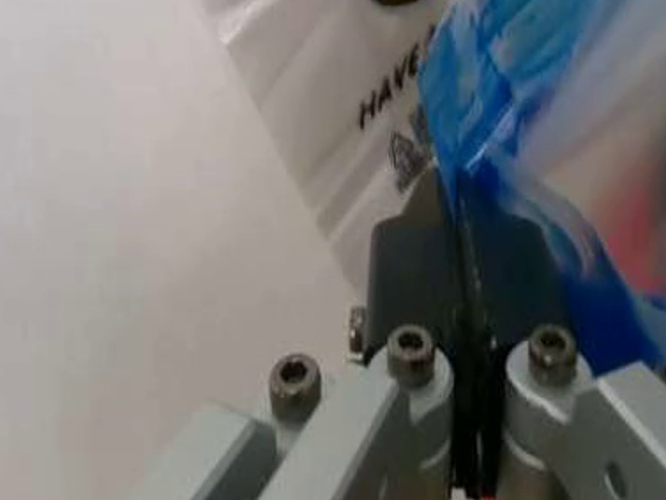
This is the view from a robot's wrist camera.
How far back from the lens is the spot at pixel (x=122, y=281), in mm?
364 mm
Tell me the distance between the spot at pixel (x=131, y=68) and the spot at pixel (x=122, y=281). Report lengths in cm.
9.6 cm
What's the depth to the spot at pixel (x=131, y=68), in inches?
13.5 in
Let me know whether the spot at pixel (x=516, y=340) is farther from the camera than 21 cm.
no
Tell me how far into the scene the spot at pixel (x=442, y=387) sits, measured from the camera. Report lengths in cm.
8.8 cm
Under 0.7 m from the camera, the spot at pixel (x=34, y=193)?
yes
